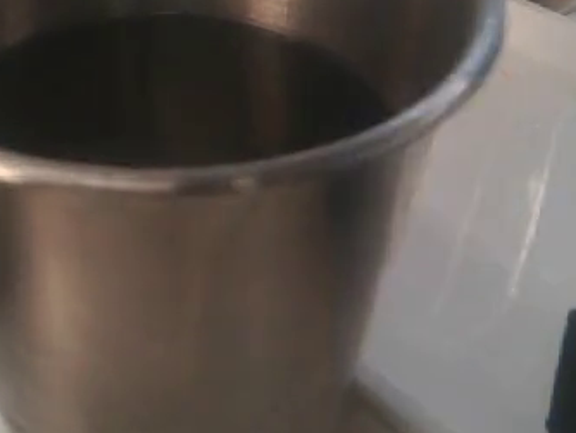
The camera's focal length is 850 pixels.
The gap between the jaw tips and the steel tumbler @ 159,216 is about 1.8 in.
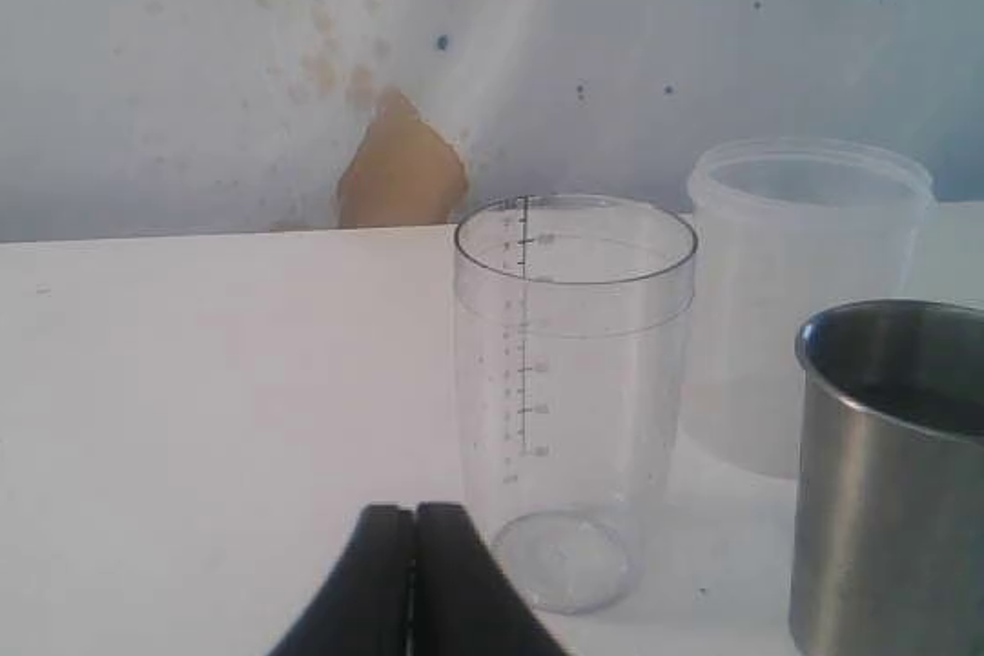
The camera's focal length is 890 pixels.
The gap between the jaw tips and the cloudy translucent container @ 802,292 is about 12.0 in.
